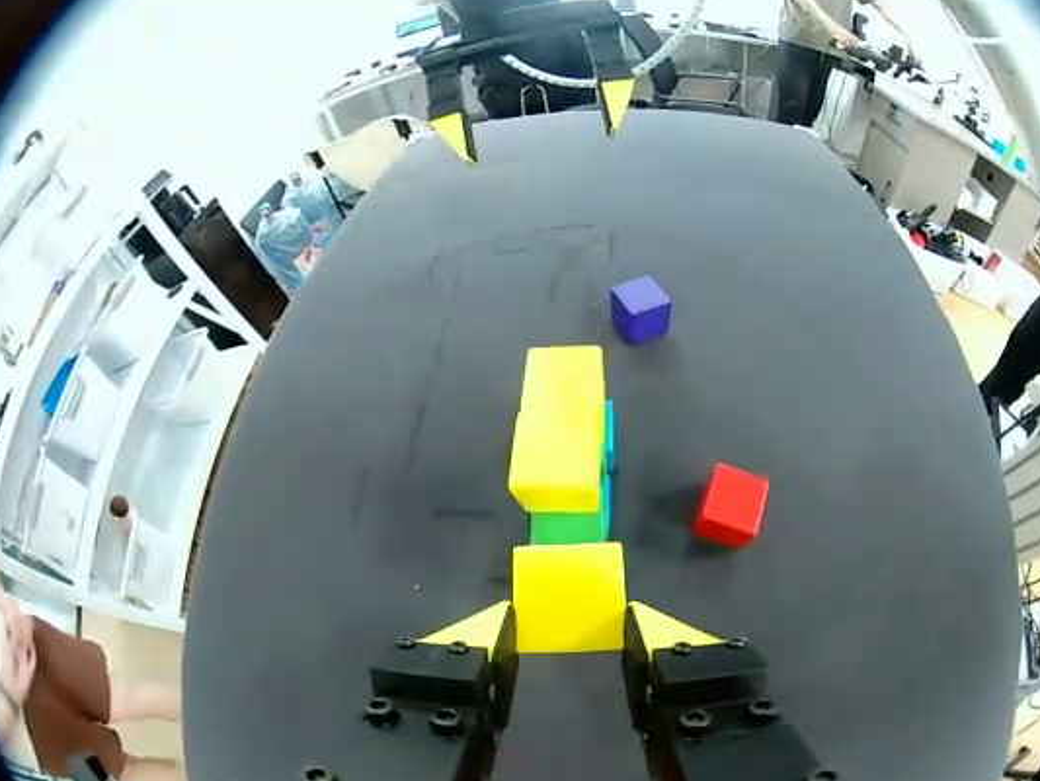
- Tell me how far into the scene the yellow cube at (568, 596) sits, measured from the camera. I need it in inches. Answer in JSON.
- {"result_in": 4.0}
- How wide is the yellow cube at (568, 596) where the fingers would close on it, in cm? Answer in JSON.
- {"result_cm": 2.9}
